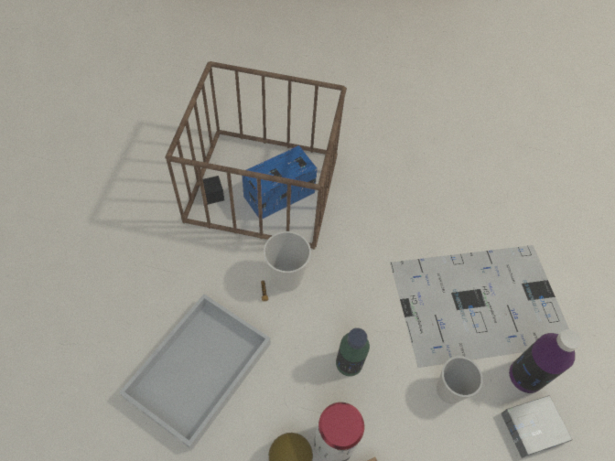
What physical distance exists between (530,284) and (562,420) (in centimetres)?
26.2

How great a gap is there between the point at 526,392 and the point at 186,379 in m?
0.578

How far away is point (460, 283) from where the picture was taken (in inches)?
42.03

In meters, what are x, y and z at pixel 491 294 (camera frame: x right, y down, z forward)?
(0.348, 0.122, 1.057)

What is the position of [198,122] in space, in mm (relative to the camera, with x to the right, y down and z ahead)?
(-208, -206, 1066)

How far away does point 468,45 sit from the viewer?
1.434m

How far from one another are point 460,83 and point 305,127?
411mm

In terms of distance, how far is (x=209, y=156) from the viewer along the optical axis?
1.187m

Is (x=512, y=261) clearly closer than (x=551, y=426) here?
No

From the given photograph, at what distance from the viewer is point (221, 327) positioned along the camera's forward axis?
996 mm

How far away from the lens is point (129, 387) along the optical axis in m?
0.913

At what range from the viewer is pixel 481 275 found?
107.8 cm

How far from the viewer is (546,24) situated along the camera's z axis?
1495 millimetres

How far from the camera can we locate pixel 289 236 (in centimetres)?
100.1

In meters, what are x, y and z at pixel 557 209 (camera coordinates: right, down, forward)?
(0.524, -0.043, 1.169)

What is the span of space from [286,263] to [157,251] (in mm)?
247

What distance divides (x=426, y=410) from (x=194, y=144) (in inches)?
28.18

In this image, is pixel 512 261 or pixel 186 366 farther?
pixel 512 261

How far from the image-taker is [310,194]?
3.797 ft

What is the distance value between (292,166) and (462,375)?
492mm
